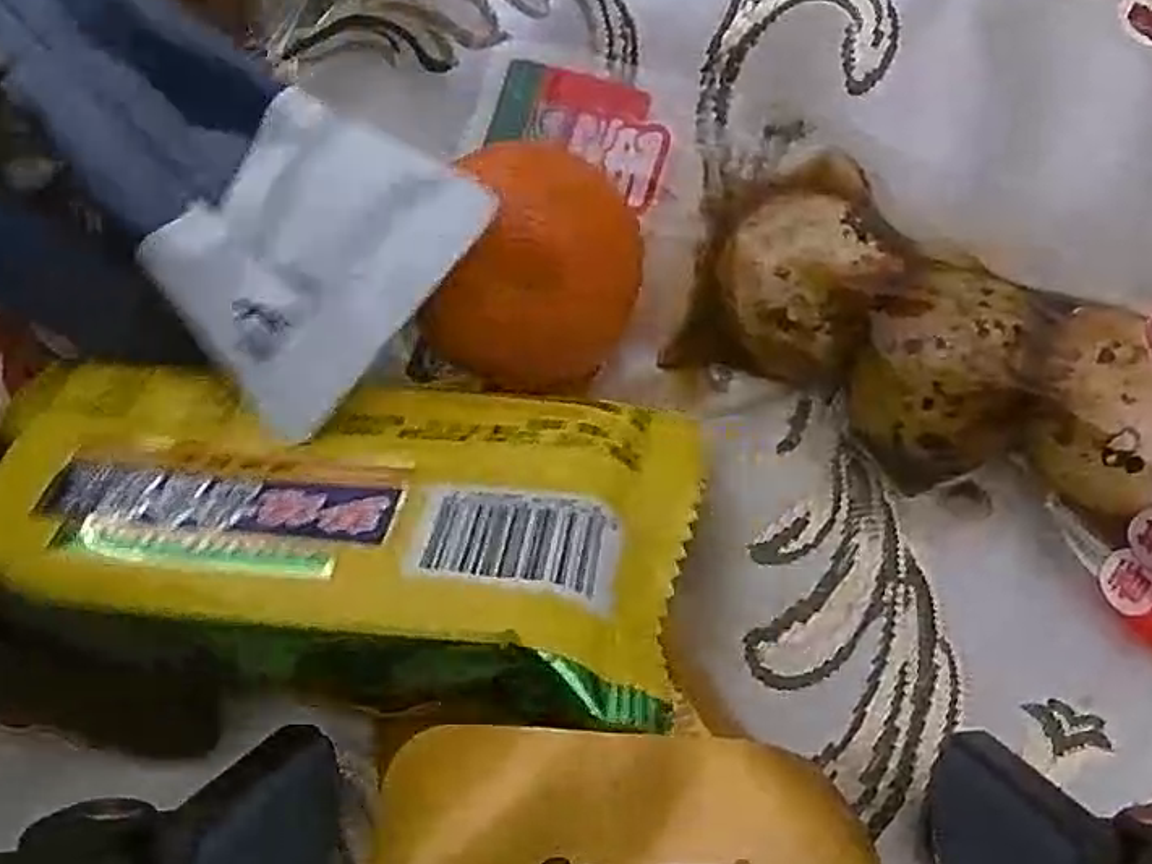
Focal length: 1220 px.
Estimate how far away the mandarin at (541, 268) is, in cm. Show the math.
True span ≈ 2.6 cm
Edges: (469, 251), (642, 292)
Span in pixels = √((642 - 469)² + (292 - 251)²) = 178 px
Depth = focal length · true span / span in pixels = 1220 · 2.6 / 178 = 17.8 cm
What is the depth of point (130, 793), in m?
0.145
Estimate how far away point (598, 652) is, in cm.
14.2
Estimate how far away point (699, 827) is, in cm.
13.5
